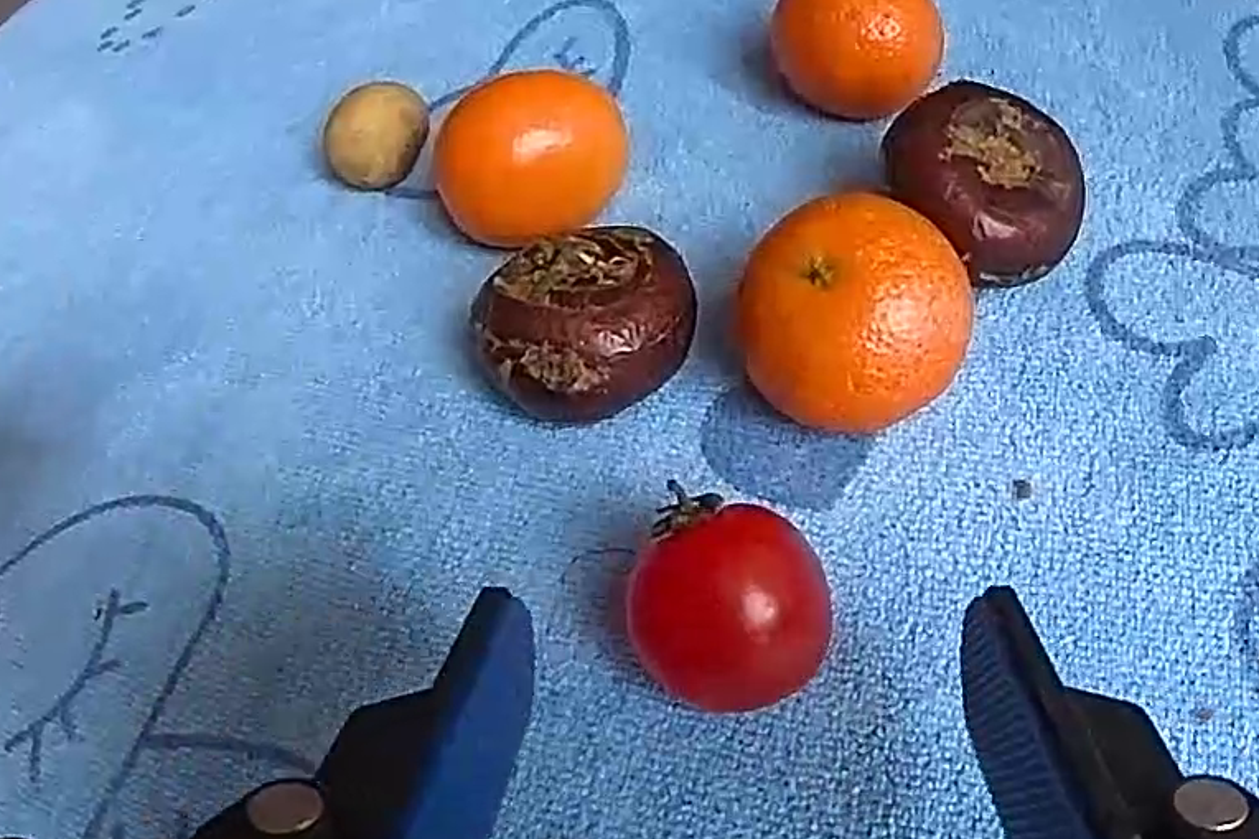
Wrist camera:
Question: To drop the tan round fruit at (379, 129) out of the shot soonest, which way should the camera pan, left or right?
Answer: right

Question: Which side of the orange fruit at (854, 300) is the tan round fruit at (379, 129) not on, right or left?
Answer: right

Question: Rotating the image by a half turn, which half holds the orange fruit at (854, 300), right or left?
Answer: left

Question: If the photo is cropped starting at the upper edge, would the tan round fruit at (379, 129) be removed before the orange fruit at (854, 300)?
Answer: yes

